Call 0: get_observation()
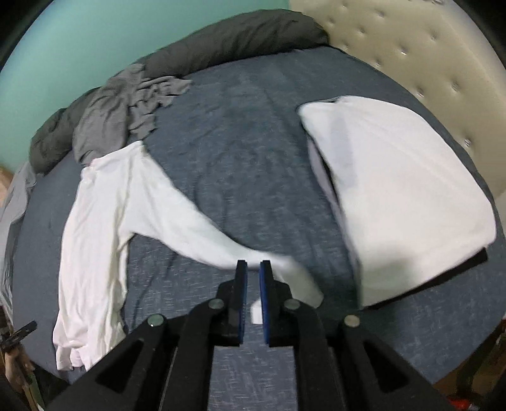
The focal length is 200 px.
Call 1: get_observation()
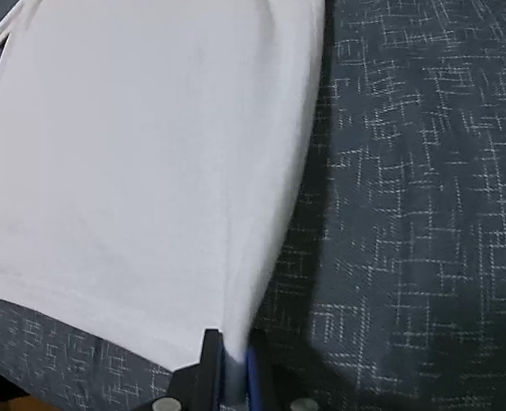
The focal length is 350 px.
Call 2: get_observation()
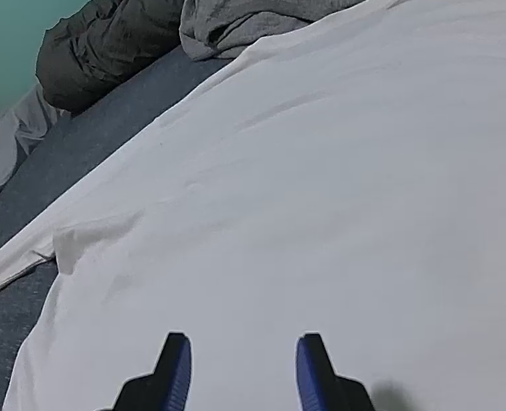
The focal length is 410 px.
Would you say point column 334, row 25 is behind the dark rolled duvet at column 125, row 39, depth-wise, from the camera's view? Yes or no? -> no
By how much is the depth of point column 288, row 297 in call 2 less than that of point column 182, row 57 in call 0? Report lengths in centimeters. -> 35.8 cm
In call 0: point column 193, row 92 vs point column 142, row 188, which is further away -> point column 193, row 92
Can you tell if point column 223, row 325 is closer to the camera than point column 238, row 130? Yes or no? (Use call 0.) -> yes
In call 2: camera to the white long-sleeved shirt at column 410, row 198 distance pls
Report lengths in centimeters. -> 19.0 cm
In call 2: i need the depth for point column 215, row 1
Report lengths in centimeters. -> 55.6 cm
